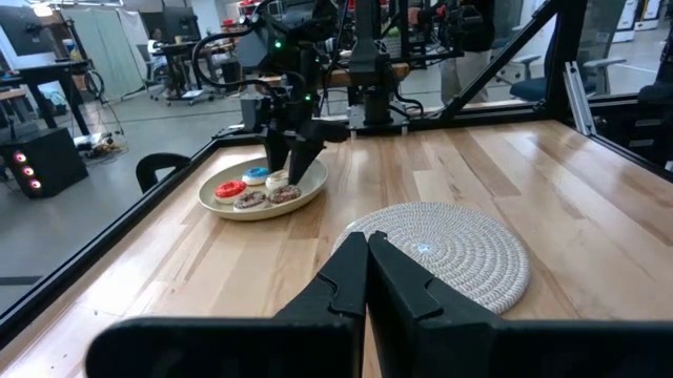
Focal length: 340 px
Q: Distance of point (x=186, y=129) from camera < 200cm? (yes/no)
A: No
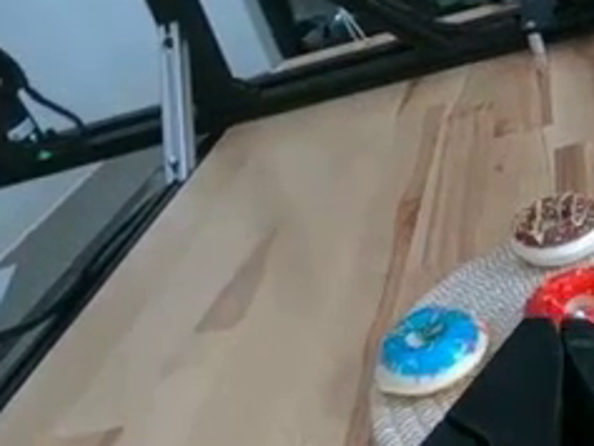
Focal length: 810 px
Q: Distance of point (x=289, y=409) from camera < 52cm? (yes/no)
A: Yes
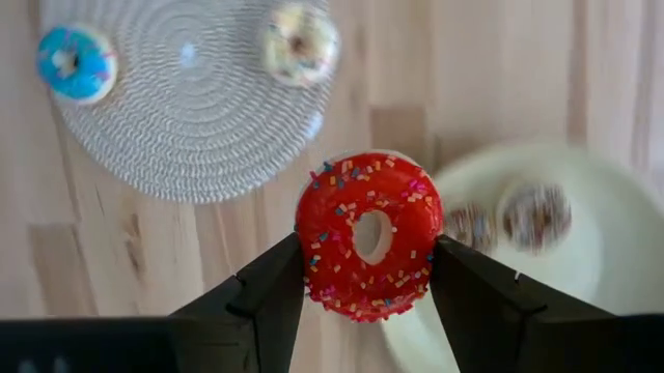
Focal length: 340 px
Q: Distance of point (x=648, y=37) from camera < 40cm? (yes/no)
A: Yes
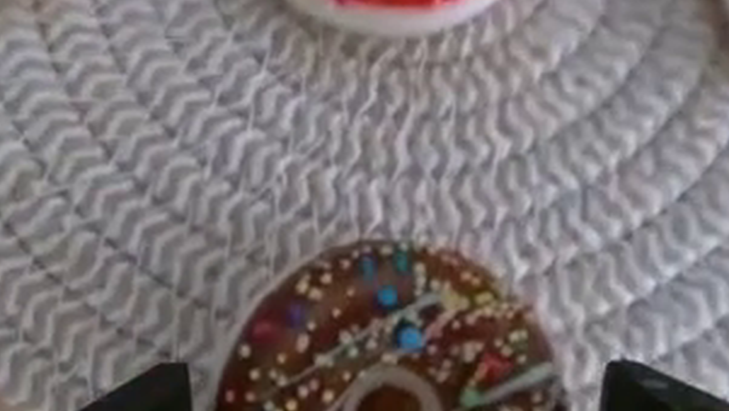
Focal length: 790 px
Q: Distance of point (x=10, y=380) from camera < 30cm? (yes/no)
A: Yes
